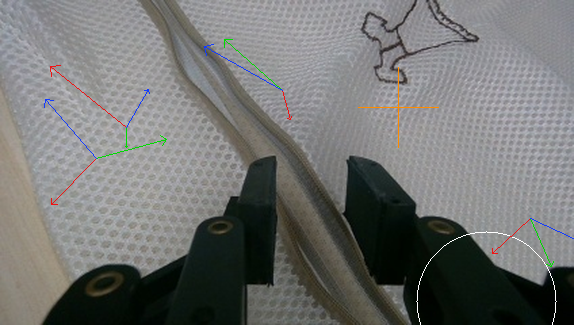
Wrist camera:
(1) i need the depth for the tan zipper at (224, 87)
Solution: around 14.0 cm
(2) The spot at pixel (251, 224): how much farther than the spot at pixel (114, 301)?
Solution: around 2.0 cm
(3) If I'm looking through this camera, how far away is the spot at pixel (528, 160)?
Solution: around 15.8 cm
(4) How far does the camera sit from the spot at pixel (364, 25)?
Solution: around 16.2 cm
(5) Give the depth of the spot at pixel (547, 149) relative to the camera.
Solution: around 16.0 cm
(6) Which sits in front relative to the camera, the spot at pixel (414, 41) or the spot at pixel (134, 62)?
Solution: the spot at pixel (134, 62)
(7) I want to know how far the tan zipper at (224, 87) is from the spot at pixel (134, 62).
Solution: around 4.3 cm
